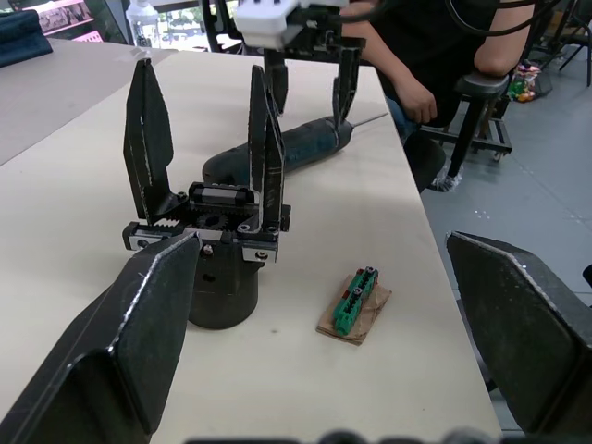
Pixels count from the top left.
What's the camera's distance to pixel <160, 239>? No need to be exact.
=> 17 centimeters
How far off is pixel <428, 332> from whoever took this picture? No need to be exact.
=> 21 centimeters
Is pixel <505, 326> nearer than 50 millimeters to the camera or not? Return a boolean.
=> false
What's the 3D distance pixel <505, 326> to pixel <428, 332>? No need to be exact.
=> 15 centimeters
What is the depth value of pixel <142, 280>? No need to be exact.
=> 7 centimeters
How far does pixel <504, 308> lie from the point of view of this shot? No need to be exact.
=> 7 centimeters
